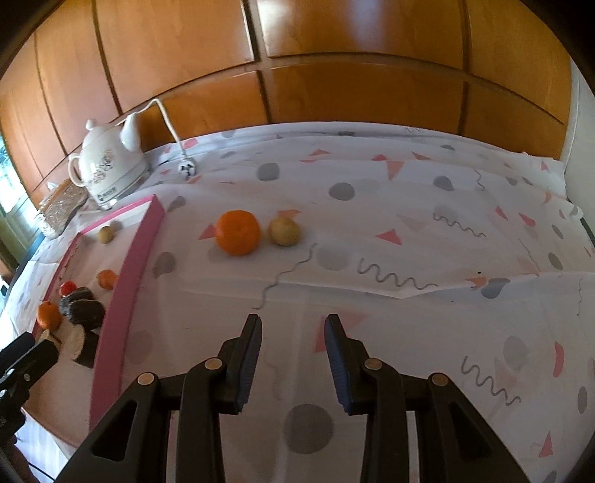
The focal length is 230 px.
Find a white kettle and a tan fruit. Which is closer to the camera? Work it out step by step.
White kettle: at (112, 165), depth ≈ 30.8 cm
Tan fruit: at (283, 232), depth ≈ 19.7 cm
Depths: 19.7 < 30.8
Closer: tan fruit
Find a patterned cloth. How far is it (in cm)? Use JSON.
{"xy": [449, 250], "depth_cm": 18.1}
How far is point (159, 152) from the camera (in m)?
0.416
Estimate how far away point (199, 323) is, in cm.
16.1
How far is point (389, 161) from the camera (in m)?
0.250
